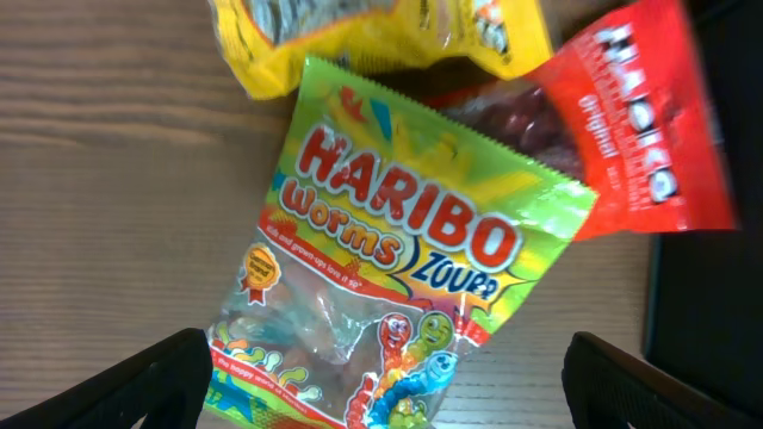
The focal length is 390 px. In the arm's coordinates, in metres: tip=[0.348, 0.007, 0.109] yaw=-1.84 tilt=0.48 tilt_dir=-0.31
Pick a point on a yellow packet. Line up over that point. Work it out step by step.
Yellow packet: pixel (383, 36)
Spot straight below the gripper: (378, 292)
Error right in the picture ≈ 0.001 m
Error up in the picture ≈ 0.116 m
Picture right, in the arm's axes = (cos(yaw), sin(yaw)) = (cos(-1.84), sin(-1.84)) = (-0.266, -0.964)
Picture up, in the arm's axes = (-sin(yaw), cos(yaw)) = (0.964, -0.266)
Move = error right × picture right + error up × picture up = 0.001 × (-0.266, -0.964) + 0.116 × (0.964, -0.266) = (0.112, -0.032) m
Target = tip + move = (0.348, 0.007) + (0.112, -0.032) = (0.460, -0.025) m
Distance to move = √(0.112² + (-0.032)²) = 0.116 m
Lined up before moving (within 0.02 m)? 0.116 ≥ 0.02, so no
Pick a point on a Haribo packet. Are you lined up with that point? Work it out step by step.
Haribo packet: pixel (420, 222)
Spot straight below the gripper: (378, 292)
Error right in the picture ≈ 0.018 m
Error up in the picture ≈ 0.032 m
Picture right, in the arm's axes = (cos(yaw), sin(yaw)) = (cos(-1.84), sin(-1.84)) = (-0.266, -0.964)
Picture up, in the arm's axes = (-sin(yaw), cos(yaw)) = (0.964, -0.266)
Move = error right × picture right + error up × picture up = 0.018 × (-0.266, -0.964) + 0.032 × (0.964, -0.266) = (0.026, -0.026) m
Target = tip + move = (0.348, 0.007) + (0.026, -0.026) = (0.374, -0.019) m
Distance to move = √(0.026² + (-0.026)²) = 0.037 m
Lined up (within 0.02 m)? 0.037 ≥ 0.02, so no
